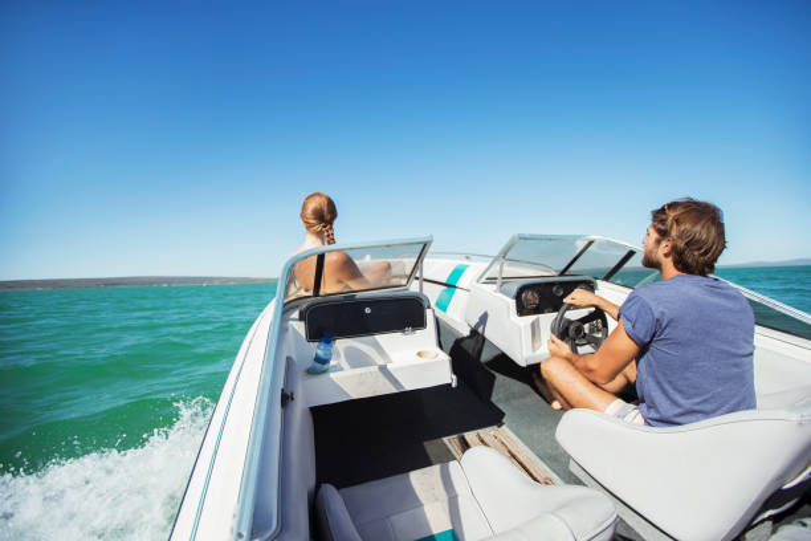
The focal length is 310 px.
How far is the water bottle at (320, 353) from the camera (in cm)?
213.9
